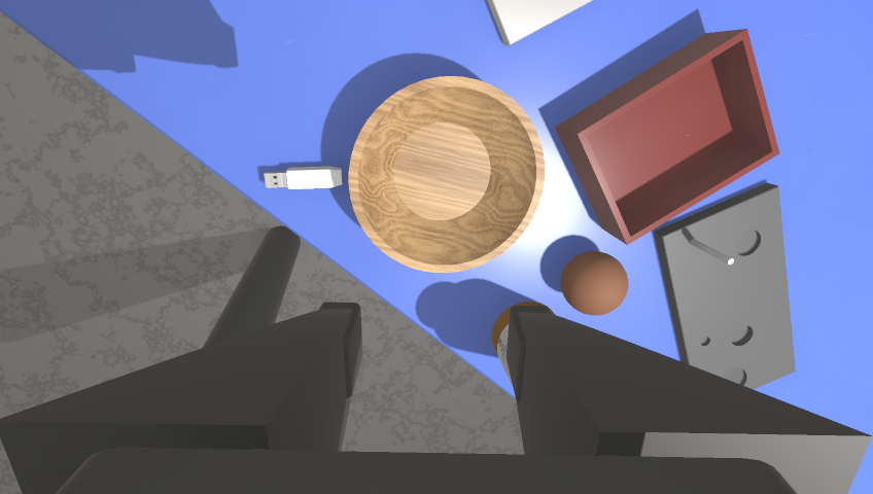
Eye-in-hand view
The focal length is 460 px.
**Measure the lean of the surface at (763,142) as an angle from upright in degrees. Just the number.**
0

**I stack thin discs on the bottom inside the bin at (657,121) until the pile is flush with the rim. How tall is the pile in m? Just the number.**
0.028

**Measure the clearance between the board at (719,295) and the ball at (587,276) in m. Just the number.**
0.036

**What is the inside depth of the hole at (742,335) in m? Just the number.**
0.005

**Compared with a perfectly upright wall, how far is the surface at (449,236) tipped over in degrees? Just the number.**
44

